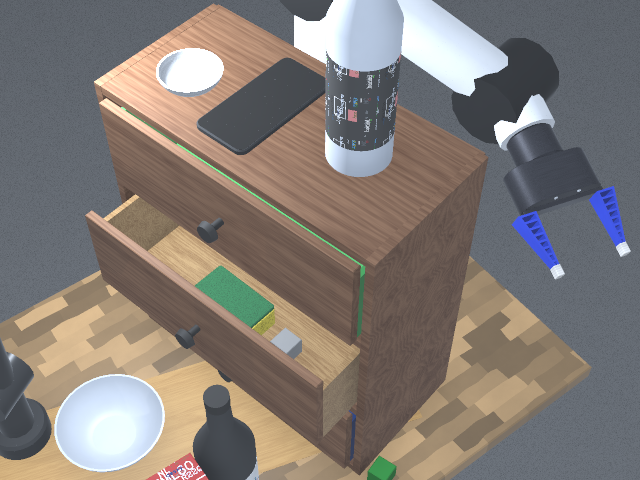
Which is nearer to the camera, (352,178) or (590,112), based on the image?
(352,178)

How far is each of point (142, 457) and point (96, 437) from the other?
0.100 meters

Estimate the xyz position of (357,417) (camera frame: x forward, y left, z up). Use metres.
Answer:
(1.224, -0.048, -0.227)

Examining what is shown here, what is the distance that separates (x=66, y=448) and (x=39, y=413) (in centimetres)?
7.0

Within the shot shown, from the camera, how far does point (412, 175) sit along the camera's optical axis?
1.055 metres

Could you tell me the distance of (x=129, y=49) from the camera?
289.2cm

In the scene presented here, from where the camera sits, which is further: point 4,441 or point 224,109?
point 4,441

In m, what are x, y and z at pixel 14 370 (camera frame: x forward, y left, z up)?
(1.260, 0.403, -0.172)

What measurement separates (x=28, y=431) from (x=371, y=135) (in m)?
0.686

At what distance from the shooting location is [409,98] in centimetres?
275.3

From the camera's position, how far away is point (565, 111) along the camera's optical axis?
8.921 feet

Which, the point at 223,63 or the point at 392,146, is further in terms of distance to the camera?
the point at 223,63

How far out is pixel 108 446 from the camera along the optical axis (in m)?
1.361

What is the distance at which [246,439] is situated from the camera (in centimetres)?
114.4

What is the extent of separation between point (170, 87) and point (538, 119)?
1.534ft

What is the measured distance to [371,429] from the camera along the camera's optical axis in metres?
1.266

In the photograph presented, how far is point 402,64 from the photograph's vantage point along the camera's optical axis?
285.0cm
